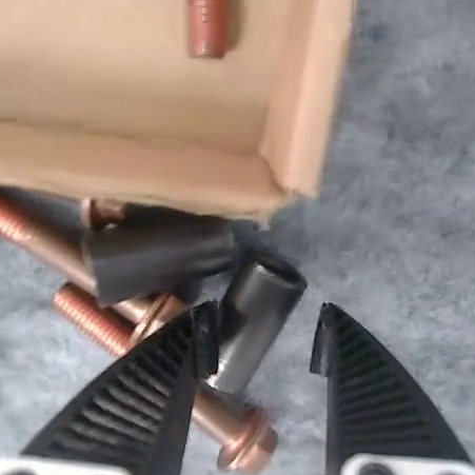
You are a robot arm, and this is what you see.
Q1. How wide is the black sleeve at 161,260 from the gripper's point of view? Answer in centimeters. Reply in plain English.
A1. From the image, the width of the black sleeve at 161,260 is estimated at 1.7 cm.

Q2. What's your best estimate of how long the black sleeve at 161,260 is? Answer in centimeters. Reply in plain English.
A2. The overall length of the black sleeve at 161,260 works out to 3.4 cm.

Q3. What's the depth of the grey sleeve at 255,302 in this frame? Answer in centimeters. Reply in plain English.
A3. The scene depth at the grey sleeve at 255,302 is 11.9 cm.

